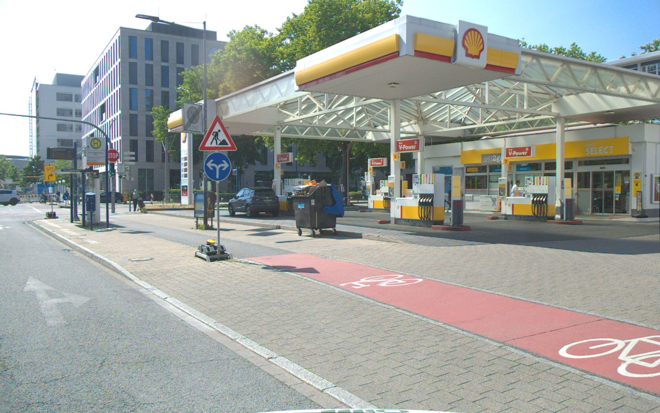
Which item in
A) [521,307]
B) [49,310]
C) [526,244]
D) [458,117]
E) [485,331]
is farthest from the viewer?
[458,117]

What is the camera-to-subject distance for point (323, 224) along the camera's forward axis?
1661cm

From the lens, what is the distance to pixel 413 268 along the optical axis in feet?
33.4

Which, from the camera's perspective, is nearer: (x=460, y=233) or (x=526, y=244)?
(x=526, y=244)

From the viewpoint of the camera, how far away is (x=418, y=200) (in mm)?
21588

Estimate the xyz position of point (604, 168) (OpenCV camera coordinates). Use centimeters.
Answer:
(1357, -168, 2798)

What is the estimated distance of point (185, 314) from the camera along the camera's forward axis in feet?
24.4

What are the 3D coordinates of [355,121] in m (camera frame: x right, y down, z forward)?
(1.32, -4.94, 35.35)

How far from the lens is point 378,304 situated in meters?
7.40

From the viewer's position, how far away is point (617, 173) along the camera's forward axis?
2745 centimetres

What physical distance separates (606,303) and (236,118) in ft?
85.2

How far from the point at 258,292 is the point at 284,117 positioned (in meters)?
24.6

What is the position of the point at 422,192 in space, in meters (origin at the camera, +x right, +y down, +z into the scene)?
(3.36, -0.39, 21.44)

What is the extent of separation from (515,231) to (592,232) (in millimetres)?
2592

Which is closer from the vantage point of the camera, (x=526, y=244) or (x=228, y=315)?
(x=228, y=315)

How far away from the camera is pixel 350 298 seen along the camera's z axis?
7.90m

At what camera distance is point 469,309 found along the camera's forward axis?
6952 millimetres

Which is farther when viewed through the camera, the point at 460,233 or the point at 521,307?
the point at 460,233

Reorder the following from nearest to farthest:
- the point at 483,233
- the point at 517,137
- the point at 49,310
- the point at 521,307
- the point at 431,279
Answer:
the point at 521,307 → the point at 49,310 → the point at 431,279 → the point at 483,233 → the point at 517,137

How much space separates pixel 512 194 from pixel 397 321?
75.7ft

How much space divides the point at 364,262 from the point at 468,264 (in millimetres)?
2085

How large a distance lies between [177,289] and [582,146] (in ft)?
82.6

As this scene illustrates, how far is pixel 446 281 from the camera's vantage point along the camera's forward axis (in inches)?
346
